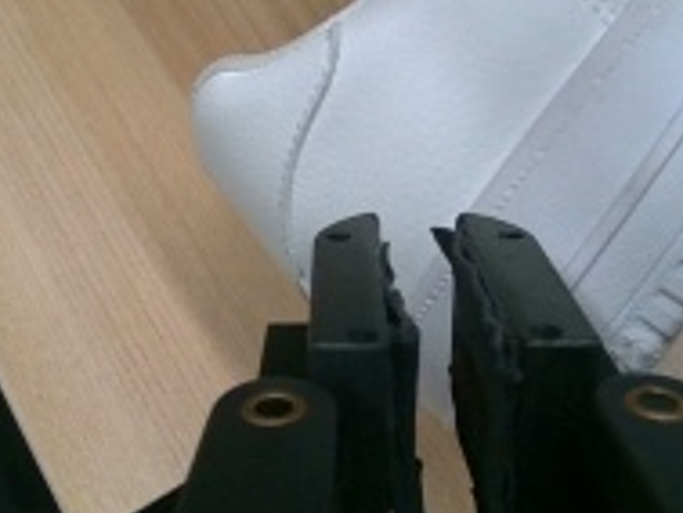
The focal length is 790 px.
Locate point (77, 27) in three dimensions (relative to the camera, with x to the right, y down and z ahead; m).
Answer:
(-0.080, -0.070, 0.235)

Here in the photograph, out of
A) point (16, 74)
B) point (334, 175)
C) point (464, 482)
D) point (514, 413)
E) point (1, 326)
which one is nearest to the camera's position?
point (514, 413)

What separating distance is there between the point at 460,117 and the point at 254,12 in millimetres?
121

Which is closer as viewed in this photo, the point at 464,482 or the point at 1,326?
the point at 464,482

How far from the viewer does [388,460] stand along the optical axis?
0.08 m

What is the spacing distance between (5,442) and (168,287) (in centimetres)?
12.1

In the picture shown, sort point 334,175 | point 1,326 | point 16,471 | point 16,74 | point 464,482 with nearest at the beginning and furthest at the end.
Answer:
1. point 334,175
2. point 464,482
3. point 1,326
4. point 16,74
5. point 16,471

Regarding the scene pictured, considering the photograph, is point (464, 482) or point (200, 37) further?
point (200, 37)

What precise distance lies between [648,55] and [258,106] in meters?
0.07

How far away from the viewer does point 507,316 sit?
7.9cm

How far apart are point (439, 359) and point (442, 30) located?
56 millimetres

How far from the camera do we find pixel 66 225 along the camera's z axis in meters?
0.22

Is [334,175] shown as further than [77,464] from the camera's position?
No

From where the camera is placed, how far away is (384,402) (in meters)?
0.08

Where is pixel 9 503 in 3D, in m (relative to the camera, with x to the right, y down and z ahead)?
(-0.115, 0.085, 0.275)

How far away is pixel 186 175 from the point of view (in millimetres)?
217

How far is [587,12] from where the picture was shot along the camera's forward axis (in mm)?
127

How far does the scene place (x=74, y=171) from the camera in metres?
0.22

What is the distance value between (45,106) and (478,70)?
14.8 cm

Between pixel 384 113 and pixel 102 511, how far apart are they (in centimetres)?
12.4

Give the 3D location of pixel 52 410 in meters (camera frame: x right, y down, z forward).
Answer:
(-0.074, 0.039, 0.203)

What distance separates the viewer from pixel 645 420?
0.07m

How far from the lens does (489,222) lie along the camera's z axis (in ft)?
0.40
